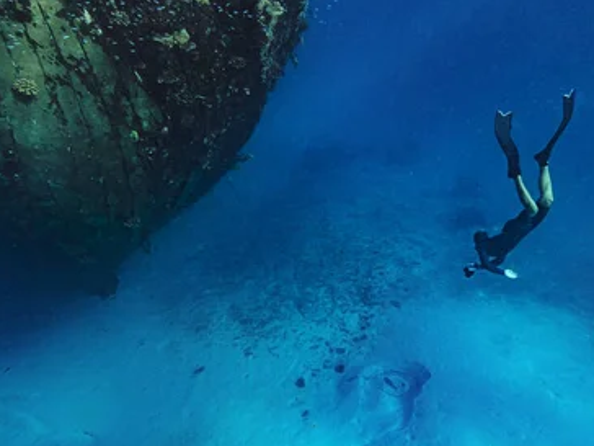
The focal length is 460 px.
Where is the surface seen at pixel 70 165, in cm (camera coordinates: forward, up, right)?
(704, 84, -330)

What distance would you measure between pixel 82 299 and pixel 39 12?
321 inches

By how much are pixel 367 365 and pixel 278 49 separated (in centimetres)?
710

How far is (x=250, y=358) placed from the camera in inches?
423

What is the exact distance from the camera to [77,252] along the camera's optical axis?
9233mm

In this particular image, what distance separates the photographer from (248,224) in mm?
17341

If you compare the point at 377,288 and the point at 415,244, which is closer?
the point at 377,288

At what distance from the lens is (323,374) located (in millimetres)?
10340

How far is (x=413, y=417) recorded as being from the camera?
9249 millimetres

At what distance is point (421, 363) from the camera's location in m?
10.9

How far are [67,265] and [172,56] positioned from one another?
5.83m

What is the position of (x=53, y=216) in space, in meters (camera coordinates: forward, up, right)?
(7.95, 0.11, -4.01)

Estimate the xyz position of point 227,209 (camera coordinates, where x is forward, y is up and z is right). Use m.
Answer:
(18.08, 0.51, -2.64)

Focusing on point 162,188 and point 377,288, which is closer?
point 162,188

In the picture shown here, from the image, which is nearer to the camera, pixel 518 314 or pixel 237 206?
pixel 518 314

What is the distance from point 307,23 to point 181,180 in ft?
13.0

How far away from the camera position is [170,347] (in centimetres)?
1100

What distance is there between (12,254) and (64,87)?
472cm

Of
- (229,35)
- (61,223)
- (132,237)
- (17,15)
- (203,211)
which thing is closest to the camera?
(17,15)

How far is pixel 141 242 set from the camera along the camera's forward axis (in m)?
10.5

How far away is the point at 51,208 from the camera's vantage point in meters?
7.72

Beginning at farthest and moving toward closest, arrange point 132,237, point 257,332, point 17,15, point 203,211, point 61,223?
point 203,211 > point 257,332 > point 132,237 > point 61,223 > point 17,15

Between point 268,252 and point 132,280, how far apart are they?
4.39 metres
